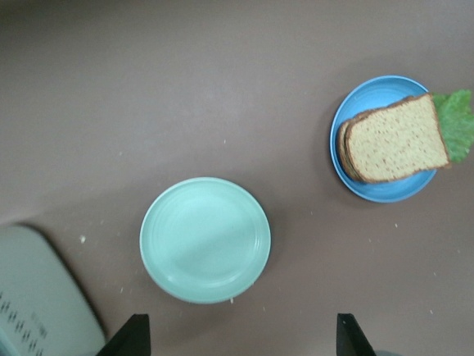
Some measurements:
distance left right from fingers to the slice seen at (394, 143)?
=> 20.3 centimetres right, roughly.
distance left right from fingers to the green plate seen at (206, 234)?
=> 8.2 centimetres left, roughly.
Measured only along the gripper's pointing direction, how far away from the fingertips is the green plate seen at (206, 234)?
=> 33.6 centimetres in the pointing direction.
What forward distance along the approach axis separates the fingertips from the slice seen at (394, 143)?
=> 32.1 centimetres or so.
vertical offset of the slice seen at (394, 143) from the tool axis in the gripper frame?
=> Go 12.1 centimetres up.
